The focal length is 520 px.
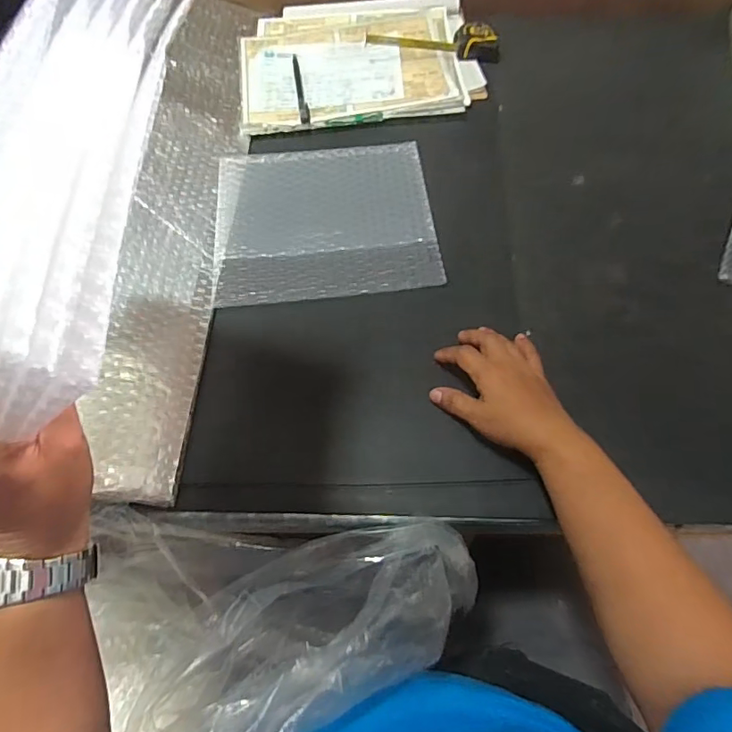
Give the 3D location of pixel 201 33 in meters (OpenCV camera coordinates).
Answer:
(-0.249, -0.502, 0.779)

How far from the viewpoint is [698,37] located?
83.1 cm

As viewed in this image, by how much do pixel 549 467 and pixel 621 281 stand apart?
261 millimetres

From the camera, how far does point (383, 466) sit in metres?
0.460

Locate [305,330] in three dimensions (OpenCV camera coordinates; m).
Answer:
(-0.062, -0.036, 0.533)

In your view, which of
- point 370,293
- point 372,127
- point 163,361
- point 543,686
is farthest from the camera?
point 372,127

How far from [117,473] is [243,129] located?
48.9 cm

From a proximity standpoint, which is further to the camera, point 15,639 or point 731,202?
point 731,202

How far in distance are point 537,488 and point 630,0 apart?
0.849m

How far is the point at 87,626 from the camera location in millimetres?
320

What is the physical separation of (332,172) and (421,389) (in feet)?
1.051

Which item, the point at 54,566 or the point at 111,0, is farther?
the point at 54,566

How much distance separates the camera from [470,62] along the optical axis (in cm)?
76.1

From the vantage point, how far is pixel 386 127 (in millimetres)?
685

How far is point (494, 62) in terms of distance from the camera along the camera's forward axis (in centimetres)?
77.8

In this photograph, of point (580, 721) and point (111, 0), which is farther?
point (580, 721)

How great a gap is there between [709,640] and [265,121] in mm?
727

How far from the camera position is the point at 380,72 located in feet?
2.451

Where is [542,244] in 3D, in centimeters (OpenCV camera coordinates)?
(19.9, -13.8, 58.2)

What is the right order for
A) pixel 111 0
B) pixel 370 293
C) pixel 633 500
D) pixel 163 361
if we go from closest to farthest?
pixel 111 0, pixel 633 500, pixel 163 361, pixel 370 293

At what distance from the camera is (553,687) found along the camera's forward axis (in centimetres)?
41.1

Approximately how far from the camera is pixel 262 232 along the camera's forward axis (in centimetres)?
60.0

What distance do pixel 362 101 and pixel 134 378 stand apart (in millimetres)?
496
